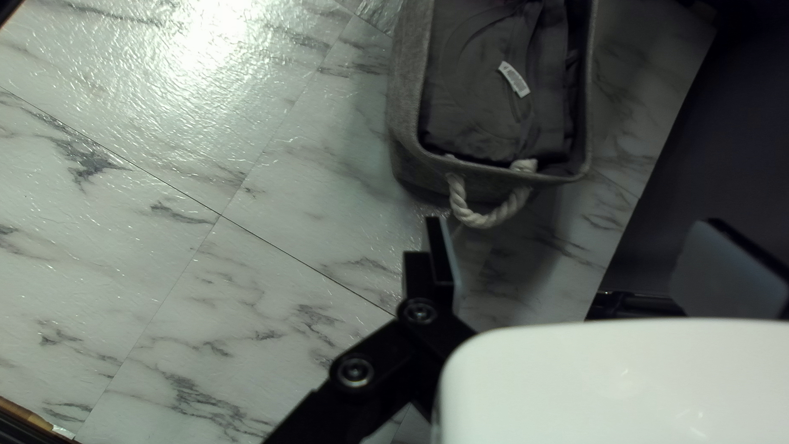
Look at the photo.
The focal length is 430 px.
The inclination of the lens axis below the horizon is 76°.
